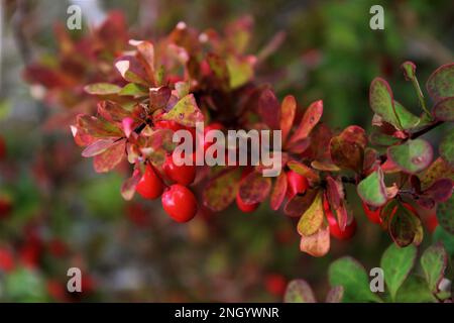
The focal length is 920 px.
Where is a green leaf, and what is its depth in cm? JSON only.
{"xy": [398, 265], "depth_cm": 22.4}
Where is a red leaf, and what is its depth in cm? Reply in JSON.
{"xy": [288, 115], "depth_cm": 21.5}
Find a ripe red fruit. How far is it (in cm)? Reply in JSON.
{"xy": [336, 225], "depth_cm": 20.9}
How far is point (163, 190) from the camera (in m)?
0.21
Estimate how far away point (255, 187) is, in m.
0.21
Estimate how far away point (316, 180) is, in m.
0.21
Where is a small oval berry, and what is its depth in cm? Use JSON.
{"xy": [180, 203], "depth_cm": 20.8}
